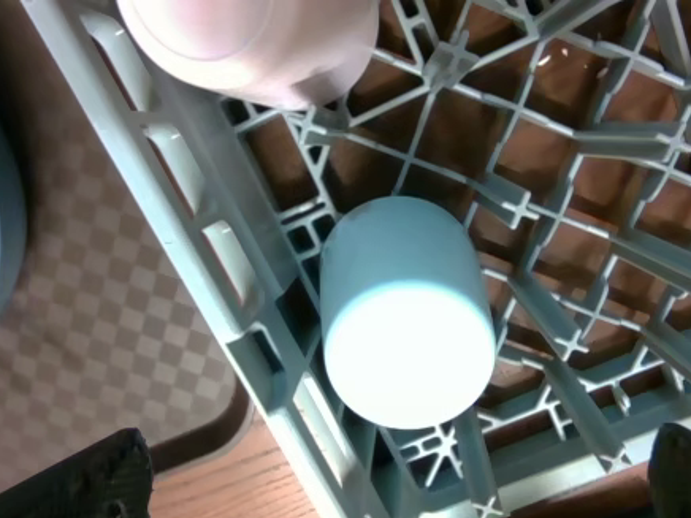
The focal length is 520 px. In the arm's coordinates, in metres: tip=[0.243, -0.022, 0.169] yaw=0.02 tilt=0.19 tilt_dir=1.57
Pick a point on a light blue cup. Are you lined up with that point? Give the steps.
Light blue cup: pixel (409, 333)
Going straight down, the gripper lands at: (388, 335)
Offset right in the image ≈ 0.007 m
Offset up in the image ≈ 0.001 m
Image right, in the arm's axes = (cos(yaw), sin(yaw)) = (cos(0.02), sin(0.02)) = (1.000, 0.020)
Image up, in the arm's axes = (-sin(yaw), cos(yaw)) = (-0.020, 1.000)
Move = offset right · image right + offset up · image up = 0.007 · (1.000, 0.020) + 0.001 · (-0.020, 1.000) = (0.007, 0.001) m
Target = tip + move = (0.243, -0.022) + (0.007, 0.001) = (0.250, -0.021) m
Distance to move = √(0.007² + 0.001²) = 0.007 m
Lined up (within 0.02 m)? 0.007 < 0.02, so yes
